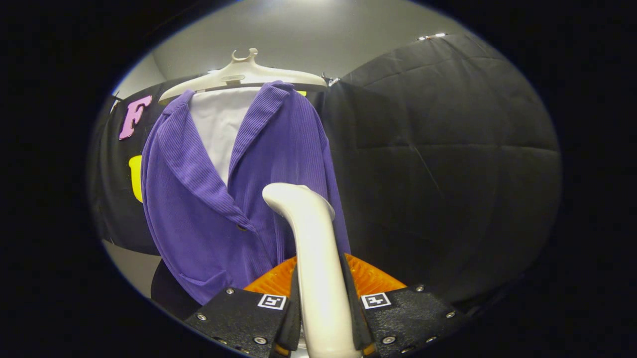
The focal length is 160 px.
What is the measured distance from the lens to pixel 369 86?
25.70 inches

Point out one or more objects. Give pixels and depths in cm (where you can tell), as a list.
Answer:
- steamer (310, 248): 11.5 cm
- jacket (219, 199): 18.1 cm
- hanger (243, 74)

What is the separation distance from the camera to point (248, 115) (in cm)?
20.4

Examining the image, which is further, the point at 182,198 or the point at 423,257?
the point at 423,257

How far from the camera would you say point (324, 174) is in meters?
0.264

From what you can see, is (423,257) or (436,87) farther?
(423,257)

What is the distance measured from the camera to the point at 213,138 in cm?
20.0

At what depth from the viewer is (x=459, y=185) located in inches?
14.60

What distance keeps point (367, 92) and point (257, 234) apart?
0.835 meters

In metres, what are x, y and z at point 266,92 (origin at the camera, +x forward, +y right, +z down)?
(0.208, -0.088, -0.170)

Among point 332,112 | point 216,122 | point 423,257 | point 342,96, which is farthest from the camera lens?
point 332,112

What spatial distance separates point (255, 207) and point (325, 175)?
124 millimetres

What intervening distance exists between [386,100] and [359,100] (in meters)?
0.193

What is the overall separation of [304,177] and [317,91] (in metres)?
0.237

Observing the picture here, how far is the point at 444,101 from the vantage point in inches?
14.06

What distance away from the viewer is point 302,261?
0.356 ft

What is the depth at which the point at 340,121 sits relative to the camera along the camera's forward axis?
89.0cm

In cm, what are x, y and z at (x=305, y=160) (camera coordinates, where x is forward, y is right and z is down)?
(24.4, -2.6, -4.3)
